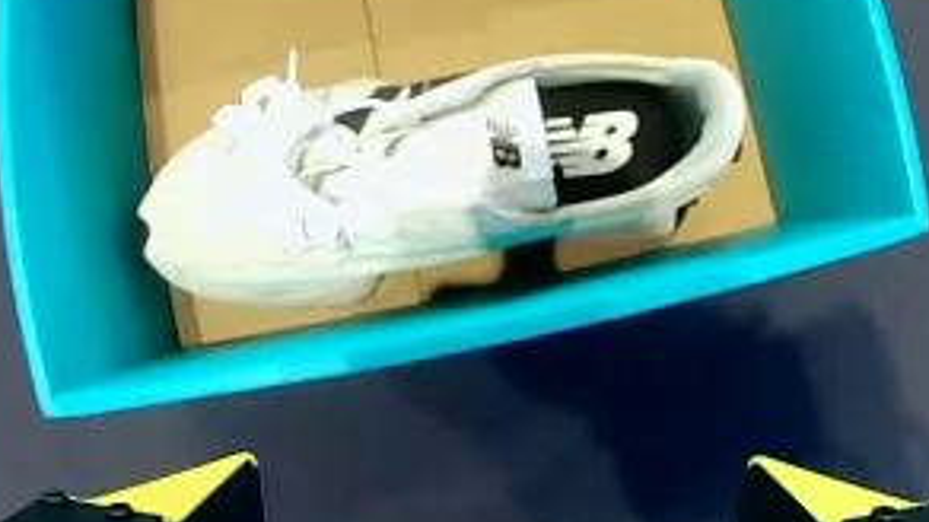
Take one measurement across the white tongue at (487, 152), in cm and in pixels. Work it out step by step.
Actual span: about 6.0 cm
Edges: (399, 168), (546, 142)
Span in the image = sqrt((546 - 399)^2 + (168 - 142)^2) = 149 px
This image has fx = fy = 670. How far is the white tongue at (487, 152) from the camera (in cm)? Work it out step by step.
Distance from the camera = focal length * actual span / span in the image = 670 * 6.0 / 149 = 27.0 cm
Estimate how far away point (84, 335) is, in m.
0.251
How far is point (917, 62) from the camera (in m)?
0.392
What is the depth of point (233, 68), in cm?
35.6
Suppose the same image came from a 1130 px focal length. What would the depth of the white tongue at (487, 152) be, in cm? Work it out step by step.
Distance from the camera = focal length * actual span / span in the image = 1130 * 6.0 / 149 = 45.5 cm
